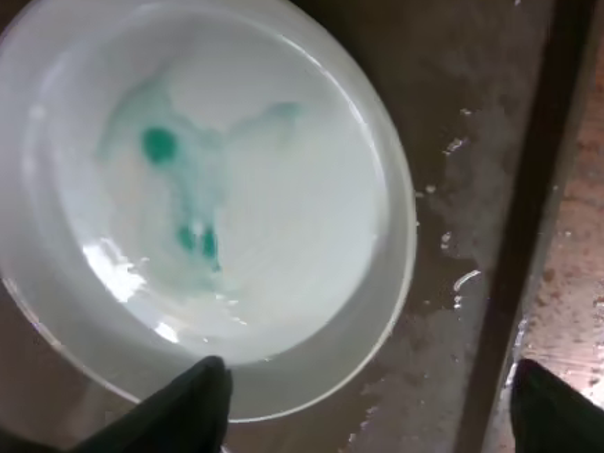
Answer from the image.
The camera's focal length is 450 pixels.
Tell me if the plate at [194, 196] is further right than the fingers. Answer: No
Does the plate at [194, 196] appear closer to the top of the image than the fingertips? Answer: Yes
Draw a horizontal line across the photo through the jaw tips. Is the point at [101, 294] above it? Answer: Yes
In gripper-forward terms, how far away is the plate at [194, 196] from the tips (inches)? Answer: About 4.3 inches
